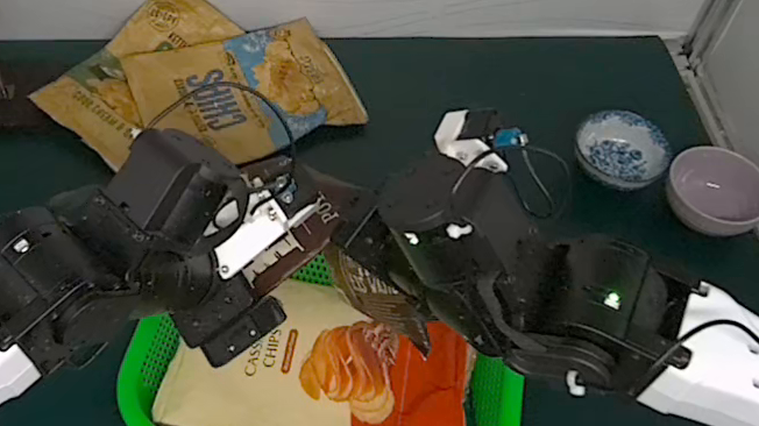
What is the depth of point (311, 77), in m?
1.18
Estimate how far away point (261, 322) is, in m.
0.63
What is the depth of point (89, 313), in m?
0.46
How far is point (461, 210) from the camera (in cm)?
46.4
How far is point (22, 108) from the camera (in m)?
1.14
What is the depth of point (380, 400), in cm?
84.0
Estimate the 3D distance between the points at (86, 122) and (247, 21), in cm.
28.4
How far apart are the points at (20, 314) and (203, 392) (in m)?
0.43
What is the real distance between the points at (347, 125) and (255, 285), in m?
0.47
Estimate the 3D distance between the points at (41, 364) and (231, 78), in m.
0.76
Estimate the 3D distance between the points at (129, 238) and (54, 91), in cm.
68.4
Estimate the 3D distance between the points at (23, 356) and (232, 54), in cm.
78.9
